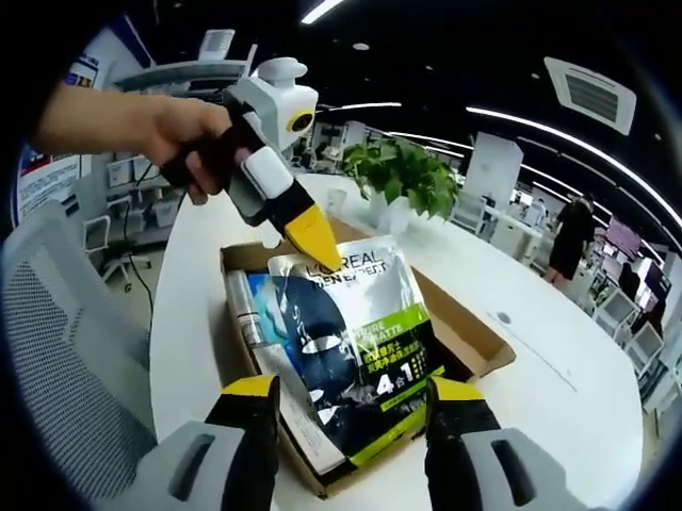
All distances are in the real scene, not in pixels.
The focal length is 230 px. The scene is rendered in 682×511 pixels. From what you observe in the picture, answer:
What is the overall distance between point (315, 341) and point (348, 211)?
0.733 metres

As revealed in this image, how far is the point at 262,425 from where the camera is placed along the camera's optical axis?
64 millimetres

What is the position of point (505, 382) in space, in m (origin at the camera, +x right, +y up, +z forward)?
(0.235, -0.167, 0.252)

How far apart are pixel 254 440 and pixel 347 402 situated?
0.098 metres

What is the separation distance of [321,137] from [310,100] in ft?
22.028

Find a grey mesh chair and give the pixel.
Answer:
(64,362)

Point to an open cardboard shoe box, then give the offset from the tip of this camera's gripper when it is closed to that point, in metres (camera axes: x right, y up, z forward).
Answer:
(482, 343), offset (0.186, -0.051, 0.158)

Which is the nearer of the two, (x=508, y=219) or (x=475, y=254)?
(x=475, y=254)

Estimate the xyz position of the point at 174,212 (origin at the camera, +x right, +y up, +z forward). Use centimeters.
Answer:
(-179.7, 61.9, 172.3)

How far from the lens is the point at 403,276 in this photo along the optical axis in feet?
0.607

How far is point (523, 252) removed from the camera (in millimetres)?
2532

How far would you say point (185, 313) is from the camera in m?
0.257

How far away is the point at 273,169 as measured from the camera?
12.1 cm

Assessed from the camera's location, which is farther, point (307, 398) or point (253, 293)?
point (253, 293)

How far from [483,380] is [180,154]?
0.434 meters

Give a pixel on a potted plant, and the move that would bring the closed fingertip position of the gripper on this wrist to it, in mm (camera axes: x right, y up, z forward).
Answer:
(405, 176), offset (141, 322, 442)

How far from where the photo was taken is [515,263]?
78.7 cm

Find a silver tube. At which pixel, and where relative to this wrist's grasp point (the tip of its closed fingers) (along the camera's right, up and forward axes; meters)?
[246,309], offset (-0.128, 0.014, 0.106)

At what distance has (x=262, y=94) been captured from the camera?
118 mm

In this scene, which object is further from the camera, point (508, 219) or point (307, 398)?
point (508, 219)

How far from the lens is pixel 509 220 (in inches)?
94.24

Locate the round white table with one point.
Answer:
(575, 415)
